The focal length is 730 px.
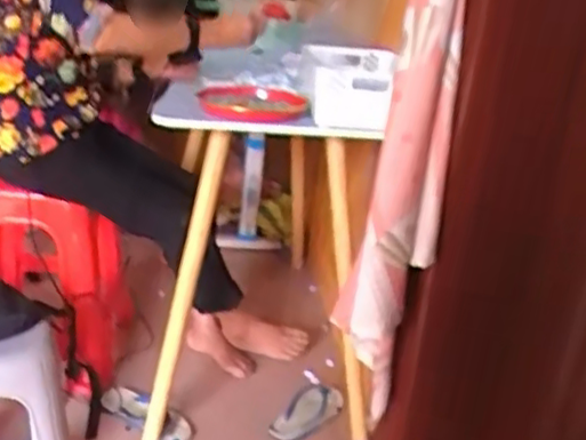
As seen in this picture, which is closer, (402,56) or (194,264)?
(402,56)

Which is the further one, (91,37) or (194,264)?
(194,264)

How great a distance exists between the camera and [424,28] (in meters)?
1.19

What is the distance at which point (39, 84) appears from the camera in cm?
150.7

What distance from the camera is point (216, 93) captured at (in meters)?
1.46

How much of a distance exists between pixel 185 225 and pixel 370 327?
0.43 metres

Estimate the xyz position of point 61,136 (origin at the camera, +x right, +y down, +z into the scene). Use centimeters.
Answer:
(-48.3, -17.4, 149.5)

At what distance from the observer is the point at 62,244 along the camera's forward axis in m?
1.58

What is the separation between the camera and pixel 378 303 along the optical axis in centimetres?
136.4

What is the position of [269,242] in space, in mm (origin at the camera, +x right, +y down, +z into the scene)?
(-82, 78, 2485)

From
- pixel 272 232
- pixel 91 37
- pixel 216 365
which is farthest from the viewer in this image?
pixel 272 232

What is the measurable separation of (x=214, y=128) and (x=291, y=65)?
0.46 metres

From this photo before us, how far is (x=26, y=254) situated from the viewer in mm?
1977

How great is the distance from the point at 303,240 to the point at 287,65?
2.242 feet

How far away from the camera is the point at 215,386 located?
5.977 ft

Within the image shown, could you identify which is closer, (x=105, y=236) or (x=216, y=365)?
(x=105, y=236)

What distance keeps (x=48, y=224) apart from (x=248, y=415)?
64.4 centimetres

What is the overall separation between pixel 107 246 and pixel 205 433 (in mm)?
498

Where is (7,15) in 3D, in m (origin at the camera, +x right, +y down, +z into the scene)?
(-0.562, -0.403, 1.403)

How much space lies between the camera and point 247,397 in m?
1.77

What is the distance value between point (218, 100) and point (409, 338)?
59.1cm

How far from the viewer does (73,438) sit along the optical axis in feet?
5.06

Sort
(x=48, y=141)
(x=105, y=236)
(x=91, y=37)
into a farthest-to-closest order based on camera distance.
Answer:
(x=105, y=236)
(x=48, y=141)
(x=91, y=37)
